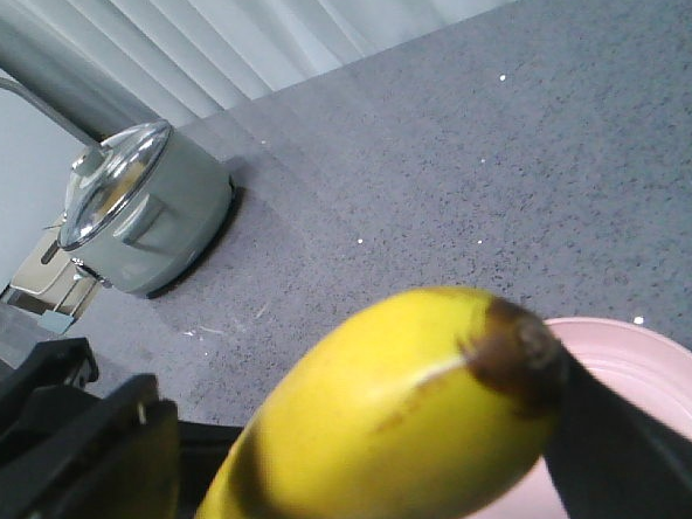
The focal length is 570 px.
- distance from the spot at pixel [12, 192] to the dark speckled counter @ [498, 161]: 159.2cm.
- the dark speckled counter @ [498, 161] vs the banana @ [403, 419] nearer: The banana.
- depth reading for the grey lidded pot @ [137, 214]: 75.9cm.
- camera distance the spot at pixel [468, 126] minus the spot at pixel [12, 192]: -108.4cm.
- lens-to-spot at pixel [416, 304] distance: 9.1cm.
